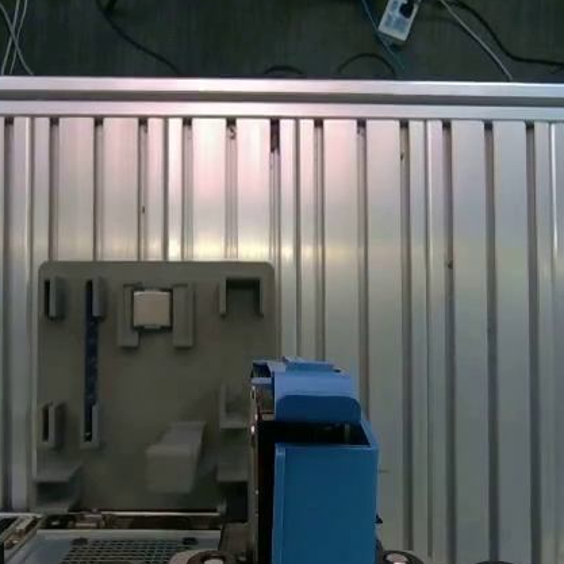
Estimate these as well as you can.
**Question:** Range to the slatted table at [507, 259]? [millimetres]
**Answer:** 498 mm.

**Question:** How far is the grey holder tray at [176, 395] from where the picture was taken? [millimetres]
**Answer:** 472 mm.

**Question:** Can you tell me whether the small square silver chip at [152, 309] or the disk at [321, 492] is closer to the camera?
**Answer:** The disk.

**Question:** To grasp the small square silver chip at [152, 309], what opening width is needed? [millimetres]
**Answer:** 32 mm.

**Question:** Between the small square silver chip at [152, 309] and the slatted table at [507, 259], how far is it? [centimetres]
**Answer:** 32.9 cm.

